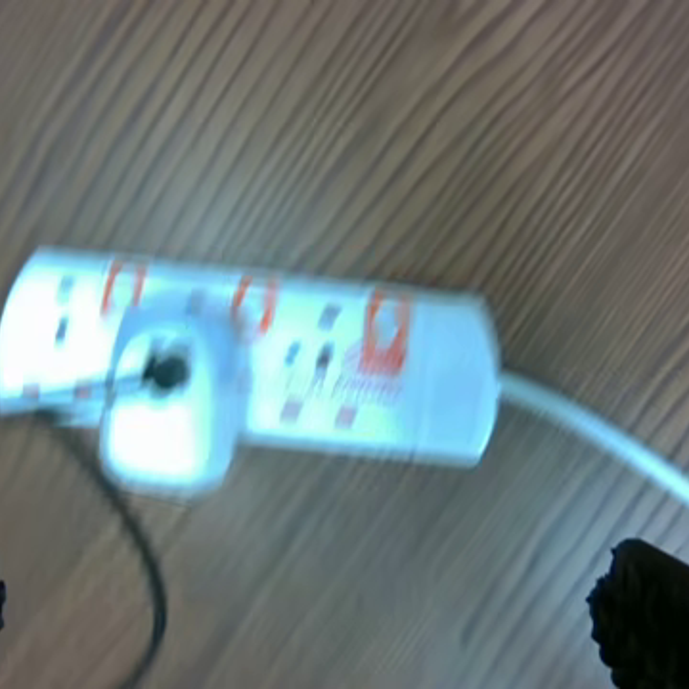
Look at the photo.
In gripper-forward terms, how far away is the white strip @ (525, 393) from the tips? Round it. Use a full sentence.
The forward offset of the white strip @ (525, 393) from the gripper's fingertips along the tool axis is 17 cm.
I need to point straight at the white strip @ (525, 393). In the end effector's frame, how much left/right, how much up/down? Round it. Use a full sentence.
In the gripper frame, pointing the fingers straight at the white strip @ (525, 393) calls for a shift of 9 cm to the right and 6 cm down.
